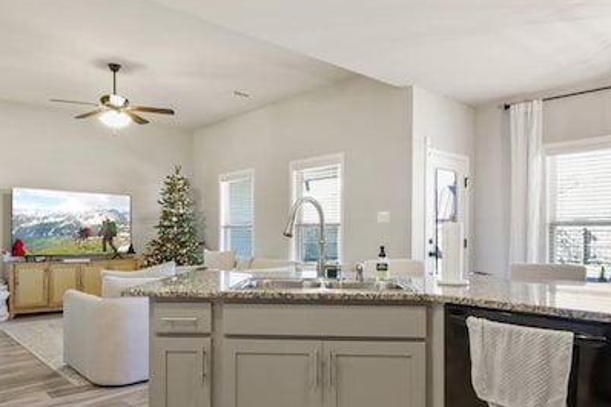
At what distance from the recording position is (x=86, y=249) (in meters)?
7.15

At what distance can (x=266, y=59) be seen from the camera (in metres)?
5.14

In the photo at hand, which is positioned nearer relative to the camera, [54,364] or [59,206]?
[54,364]

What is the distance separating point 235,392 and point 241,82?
459 cm

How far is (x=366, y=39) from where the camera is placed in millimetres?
4013

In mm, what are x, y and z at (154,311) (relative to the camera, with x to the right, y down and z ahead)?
(-655, 467, 2007)

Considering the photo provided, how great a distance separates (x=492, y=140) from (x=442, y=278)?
4158 mm

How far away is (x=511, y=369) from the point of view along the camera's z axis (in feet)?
5.35

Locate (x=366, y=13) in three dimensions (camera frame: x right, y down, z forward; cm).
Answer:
(43, -135, 356)

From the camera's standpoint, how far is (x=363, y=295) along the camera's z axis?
1.91m

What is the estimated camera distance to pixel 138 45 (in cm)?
473

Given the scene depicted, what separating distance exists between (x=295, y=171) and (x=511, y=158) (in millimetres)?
2637

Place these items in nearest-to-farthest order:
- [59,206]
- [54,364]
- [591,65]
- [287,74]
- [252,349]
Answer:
[252,349] < [54,364] < [591,65] < [287,74] < [59,206]

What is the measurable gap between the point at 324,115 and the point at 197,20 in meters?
2.25

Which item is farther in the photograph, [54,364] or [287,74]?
[287,74]

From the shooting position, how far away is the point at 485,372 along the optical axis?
5.55 feet

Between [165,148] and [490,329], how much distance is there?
7.43m

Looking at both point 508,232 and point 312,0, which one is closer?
point 312,0

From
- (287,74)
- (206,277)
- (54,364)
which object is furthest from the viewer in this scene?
(287,74)

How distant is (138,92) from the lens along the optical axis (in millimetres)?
6334

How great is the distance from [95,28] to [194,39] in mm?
861

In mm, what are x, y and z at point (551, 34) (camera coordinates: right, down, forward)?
(1950, -1324, 3968)

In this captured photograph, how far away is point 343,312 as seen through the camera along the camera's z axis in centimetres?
193
